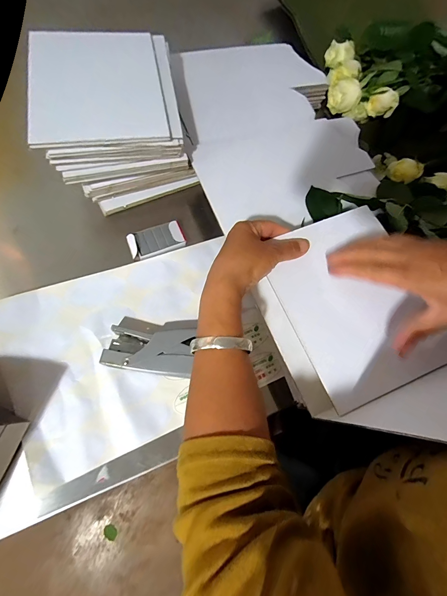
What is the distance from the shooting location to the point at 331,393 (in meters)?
0.279

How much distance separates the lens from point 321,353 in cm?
29.6

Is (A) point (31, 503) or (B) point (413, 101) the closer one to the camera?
(A) point (31, 503)

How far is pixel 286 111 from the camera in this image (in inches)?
18.29

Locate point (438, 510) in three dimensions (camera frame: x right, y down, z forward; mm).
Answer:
(105, 104, 140)

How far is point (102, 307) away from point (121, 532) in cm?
90.9

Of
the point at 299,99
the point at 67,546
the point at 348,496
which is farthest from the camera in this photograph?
the point at 67,546

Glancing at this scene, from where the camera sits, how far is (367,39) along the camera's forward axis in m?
0.519

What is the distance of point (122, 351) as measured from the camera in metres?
0.343

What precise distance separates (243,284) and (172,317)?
151 millimetres

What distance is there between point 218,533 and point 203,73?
586mm

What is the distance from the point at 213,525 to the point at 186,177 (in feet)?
1.339

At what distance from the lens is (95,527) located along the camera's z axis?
889mm

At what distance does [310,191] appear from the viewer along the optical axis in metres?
0.428

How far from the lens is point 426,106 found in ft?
1.652

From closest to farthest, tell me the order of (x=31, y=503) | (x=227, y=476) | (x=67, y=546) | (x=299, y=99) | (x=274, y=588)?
1. (x=274, y=588)
2. (x=227, y=476)
3. (x=31, y=503)
4. (x=299, y=99)
5. (x=67, y=546)

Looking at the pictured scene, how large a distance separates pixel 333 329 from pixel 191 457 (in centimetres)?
19.2

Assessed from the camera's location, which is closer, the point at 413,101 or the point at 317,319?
the point at 317,319

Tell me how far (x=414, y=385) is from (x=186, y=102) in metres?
0.487

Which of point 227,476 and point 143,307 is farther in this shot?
point 143,307

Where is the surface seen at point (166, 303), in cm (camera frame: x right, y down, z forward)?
(-7.8, 0.8, 39.4)

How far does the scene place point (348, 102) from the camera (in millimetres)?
498

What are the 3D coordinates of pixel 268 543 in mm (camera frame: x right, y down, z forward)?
(25, 138, 162)
